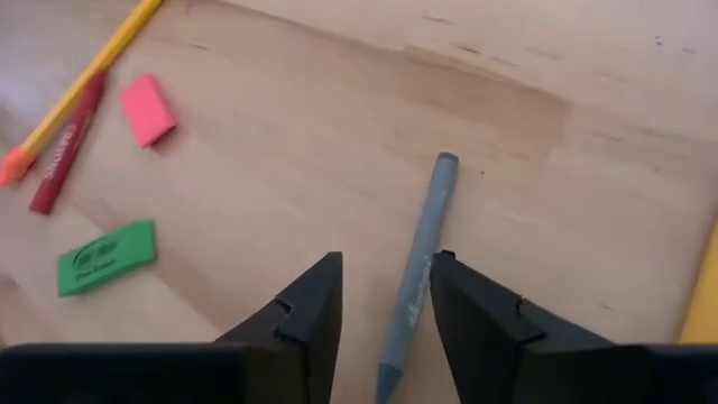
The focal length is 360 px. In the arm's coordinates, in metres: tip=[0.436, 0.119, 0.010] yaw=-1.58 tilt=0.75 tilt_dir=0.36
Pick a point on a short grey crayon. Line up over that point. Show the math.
Short grey crayon: pixel (417, 266)
Where the gripper would land: (404, 275)
Error right in the picture ≈ 0.005 m
Error up in the picture ≈ 0.003 m
Picture right, in the arm's axes = (cos(yaw), sin(yaw)) = (cos(-1.58), sin(-1.58)) = (-0.009, -1.000)
Picture up, in the arm's axes = (-sin(yaw), cos(yaw)) = (1.000, -0.009)
Move = error right × picture right + error up × picture up = 0.005 × (-0.009, -1.000) + 0.003 × (1.000, -0.009) = (0.003, -0.005) m
Goal = tip + move = (0.436, 0.119) + (0.003, -0.005) = (0.439, 0.114) m
Distance to move = √(0.003² + (-0.005)²) = 0.006 m
Lined up before the move (within 0.02 m)? 0.006 < 0.02, so yes
